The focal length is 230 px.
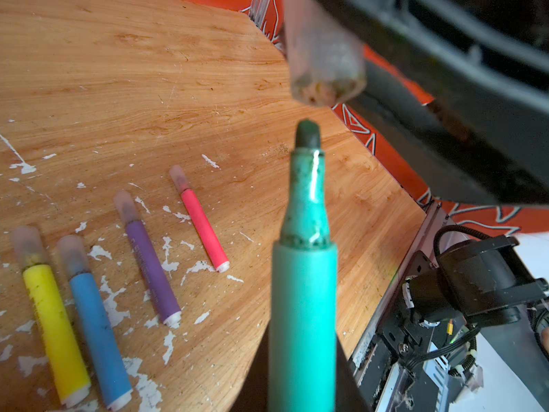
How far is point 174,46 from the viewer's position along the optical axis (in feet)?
1.43

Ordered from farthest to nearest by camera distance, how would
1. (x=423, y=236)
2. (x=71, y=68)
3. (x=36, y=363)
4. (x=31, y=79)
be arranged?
(x=423, y=236) → (x=71, y=68) → (x=31, y=79) → (x=36, y=363)

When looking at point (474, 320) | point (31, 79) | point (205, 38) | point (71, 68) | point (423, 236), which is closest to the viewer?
point (474, 320)

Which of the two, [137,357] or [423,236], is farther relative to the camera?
[423,236]

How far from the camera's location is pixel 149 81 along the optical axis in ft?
1.20

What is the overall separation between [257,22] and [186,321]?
31.33 inches

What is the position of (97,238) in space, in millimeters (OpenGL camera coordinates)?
(-165, -28, -234)

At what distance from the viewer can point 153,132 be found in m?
0.32

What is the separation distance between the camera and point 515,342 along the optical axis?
1.306ft

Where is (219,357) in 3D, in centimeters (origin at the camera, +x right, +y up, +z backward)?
(-4.9, -12.9, -22.1)

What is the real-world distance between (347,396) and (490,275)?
0.28 m

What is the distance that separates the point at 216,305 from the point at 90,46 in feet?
1.27

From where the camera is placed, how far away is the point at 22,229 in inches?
8.18

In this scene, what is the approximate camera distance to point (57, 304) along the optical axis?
0.633ft

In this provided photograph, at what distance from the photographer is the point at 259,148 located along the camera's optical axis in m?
0.39

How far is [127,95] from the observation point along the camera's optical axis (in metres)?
0.33

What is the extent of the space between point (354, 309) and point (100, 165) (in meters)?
0.34

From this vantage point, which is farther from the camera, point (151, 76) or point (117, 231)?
point (151, 76)

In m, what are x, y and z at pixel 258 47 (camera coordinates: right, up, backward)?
(-0.038, 0.374, -0.577)

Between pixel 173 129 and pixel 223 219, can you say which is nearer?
pixel 223 219

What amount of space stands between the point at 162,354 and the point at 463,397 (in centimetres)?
37.7

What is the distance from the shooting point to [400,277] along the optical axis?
36.5 cm

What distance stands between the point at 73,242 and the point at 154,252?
0.201 feet
